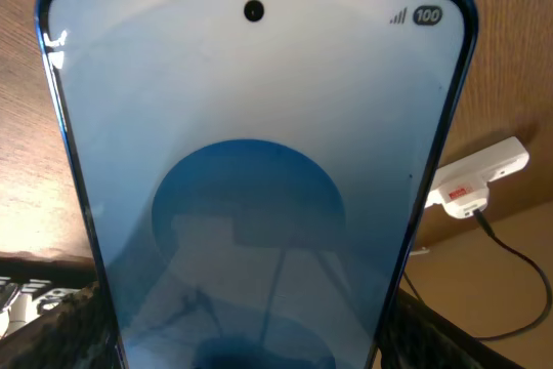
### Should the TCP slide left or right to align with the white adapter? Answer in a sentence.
To line up with the white adapter, the gripper must shift right.

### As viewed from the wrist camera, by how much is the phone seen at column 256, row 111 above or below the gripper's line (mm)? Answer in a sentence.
According to the wrist camera, the phone sits relative to the claw's center line at 57 mm up.

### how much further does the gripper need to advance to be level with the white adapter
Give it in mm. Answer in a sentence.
Depth-wise, along the approach, the white adapter lies in front of the fingers by 279 mm.

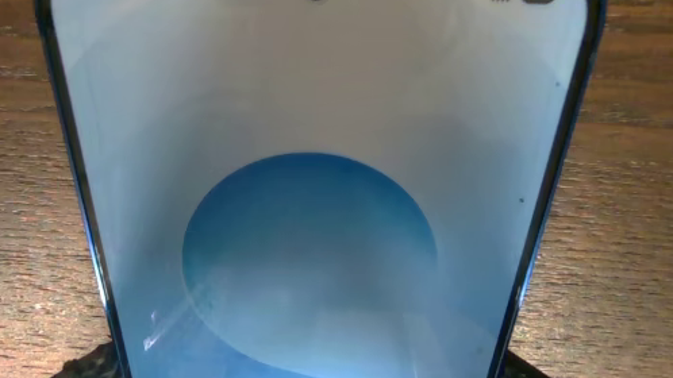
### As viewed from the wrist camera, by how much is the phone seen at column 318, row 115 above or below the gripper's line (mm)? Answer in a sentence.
According to the wrist camera, the phone sits relative to the claw's center line at 58 mm up.

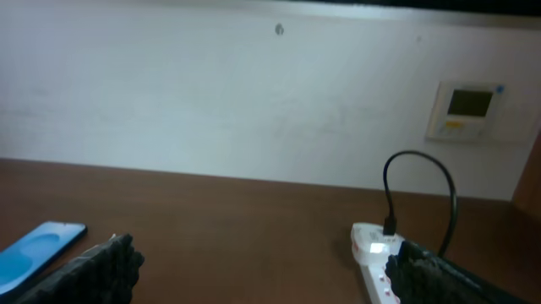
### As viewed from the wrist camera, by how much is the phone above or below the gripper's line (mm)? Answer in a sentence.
According to the wrist camera, the phone sits relative to the claw's center line at 213 mm down.

